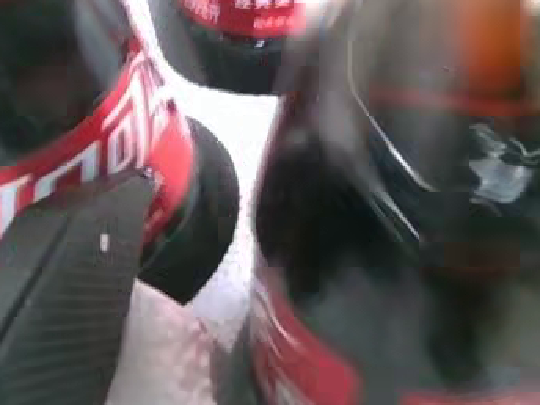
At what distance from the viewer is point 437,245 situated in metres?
0.062

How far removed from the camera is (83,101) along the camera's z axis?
93 millimetres

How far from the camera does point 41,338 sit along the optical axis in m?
0.067

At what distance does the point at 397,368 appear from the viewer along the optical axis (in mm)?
67

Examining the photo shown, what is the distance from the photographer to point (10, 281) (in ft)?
0.220

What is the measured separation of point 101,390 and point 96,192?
26 mm

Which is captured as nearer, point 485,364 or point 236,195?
point 485,364

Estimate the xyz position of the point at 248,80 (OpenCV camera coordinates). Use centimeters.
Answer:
(-0.6, -3.2, 16.2)

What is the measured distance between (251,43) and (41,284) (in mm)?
102

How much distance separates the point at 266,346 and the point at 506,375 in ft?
0.100

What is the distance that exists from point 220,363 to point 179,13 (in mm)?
94

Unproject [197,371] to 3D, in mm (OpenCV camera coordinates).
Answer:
(-10, 24, 91)

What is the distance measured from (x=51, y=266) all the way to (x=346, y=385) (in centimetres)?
3.5

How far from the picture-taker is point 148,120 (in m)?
0.107

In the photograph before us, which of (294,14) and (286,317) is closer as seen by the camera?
(286,317)

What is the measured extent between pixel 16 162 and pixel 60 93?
0.012 meters

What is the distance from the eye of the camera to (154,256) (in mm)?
117

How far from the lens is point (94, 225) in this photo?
80mm

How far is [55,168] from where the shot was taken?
94mm

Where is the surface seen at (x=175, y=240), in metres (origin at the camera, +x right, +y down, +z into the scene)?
(-0.018, 0.007, 0.121)
